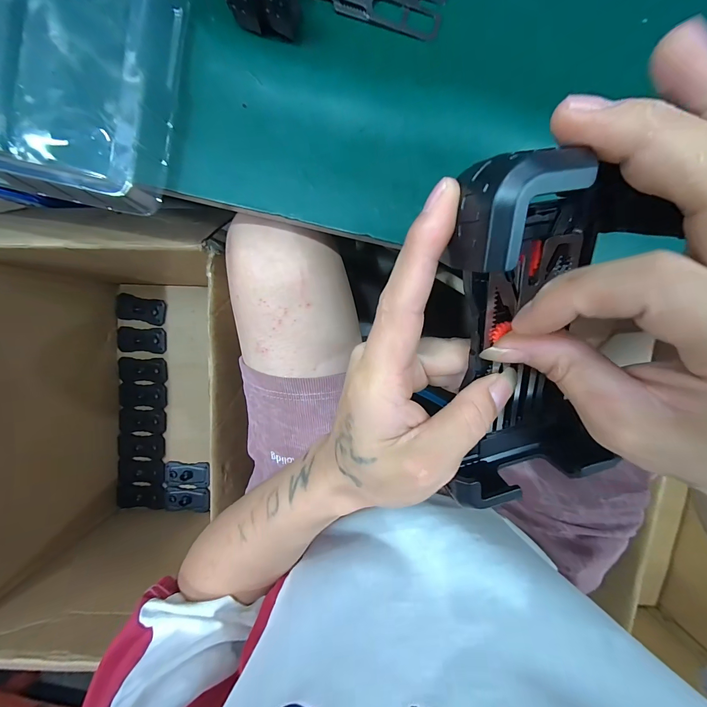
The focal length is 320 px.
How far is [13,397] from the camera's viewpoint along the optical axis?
0.56 metres

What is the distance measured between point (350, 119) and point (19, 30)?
0.748 feet

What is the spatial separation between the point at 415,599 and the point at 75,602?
2.615ft

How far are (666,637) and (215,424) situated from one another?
1.06 m

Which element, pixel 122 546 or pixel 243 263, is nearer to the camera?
pixel 243 263

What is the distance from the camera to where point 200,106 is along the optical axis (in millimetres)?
225

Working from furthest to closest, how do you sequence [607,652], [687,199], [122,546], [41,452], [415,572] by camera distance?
[122,546] > [41,452] > [415,572] > [607,652] > [687,199]

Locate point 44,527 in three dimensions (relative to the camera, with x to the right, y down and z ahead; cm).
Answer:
(-59.4, 33.5, 62.2)

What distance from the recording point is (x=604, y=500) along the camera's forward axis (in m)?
0.35

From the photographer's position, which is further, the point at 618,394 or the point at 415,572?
the point at 415,572

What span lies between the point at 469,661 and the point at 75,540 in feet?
2.73

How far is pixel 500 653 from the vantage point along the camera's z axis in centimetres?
21.4

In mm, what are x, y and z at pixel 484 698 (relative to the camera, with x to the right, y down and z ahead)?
(80, 211, 198)

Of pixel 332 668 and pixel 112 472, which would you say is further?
pixel 112 472

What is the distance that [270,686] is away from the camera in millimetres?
180

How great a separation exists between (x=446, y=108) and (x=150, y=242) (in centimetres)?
37.7

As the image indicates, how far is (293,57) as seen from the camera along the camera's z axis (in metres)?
0.22

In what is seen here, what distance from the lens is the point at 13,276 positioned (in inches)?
20.98

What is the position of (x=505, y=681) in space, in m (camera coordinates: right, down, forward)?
(0.095, 0.205, 0.202)

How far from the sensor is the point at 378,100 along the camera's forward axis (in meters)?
0.22

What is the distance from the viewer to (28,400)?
1.911 ft

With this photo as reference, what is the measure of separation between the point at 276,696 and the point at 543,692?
157 millimetres

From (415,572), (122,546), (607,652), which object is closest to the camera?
(607,652)
